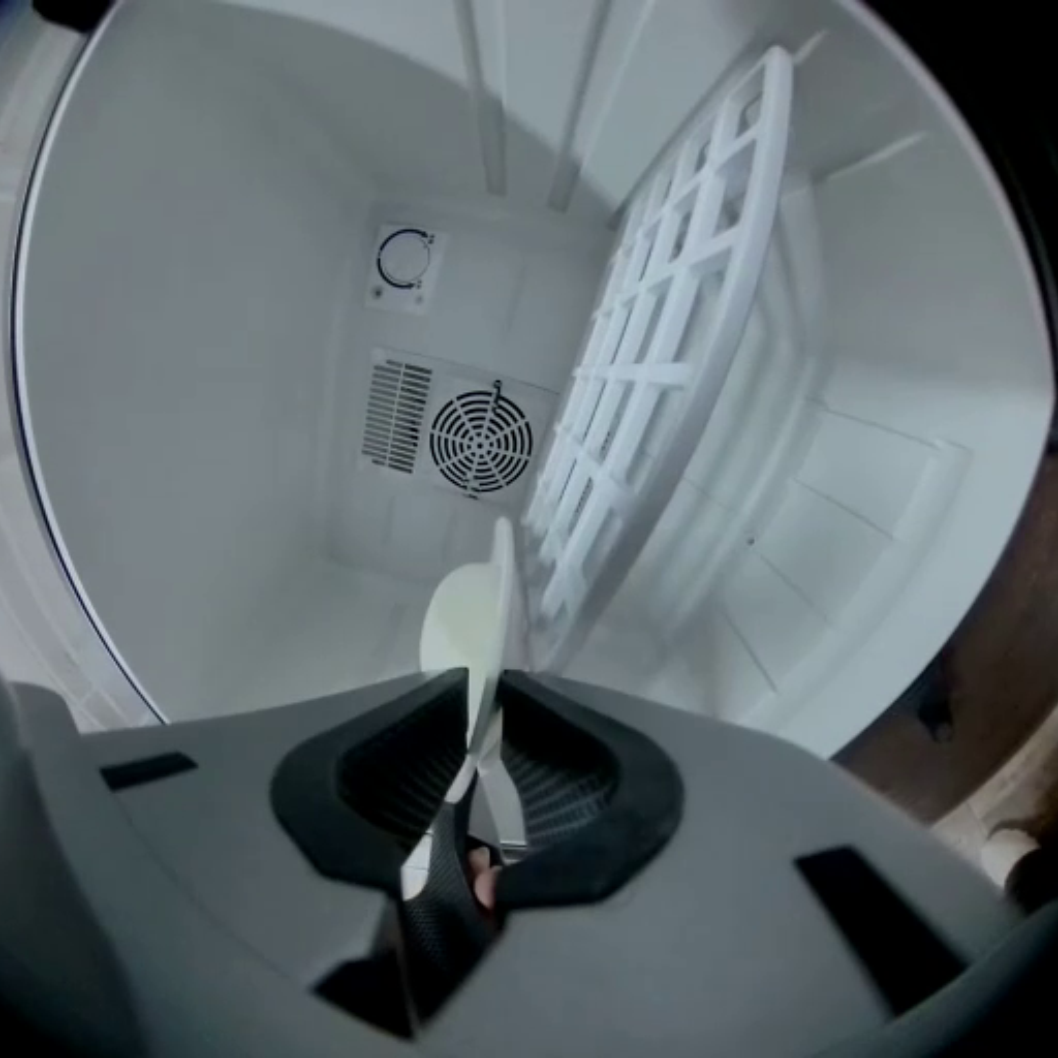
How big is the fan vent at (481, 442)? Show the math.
Real span ≈ 7.9 cm
Opposite edges: (458, 396), (504, 486)
Span in the image = √((504 - 458)² + (486 - 396)²) = 101 px
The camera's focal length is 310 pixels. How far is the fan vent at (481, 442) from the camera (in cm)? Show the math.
Depth = focal length × real span / span in the image = 310 × 7.9 / 101 = 24.2 cm
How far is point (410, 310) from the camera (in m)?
0.202
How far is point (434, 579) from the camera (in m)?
0.314
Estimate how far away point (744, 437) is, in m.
0.224
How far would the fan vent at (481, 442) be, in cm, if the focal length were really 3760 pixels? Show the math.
Depth = focal length × real span / span in the image = 3760 × 7.9 / 101 = 294.1 cm
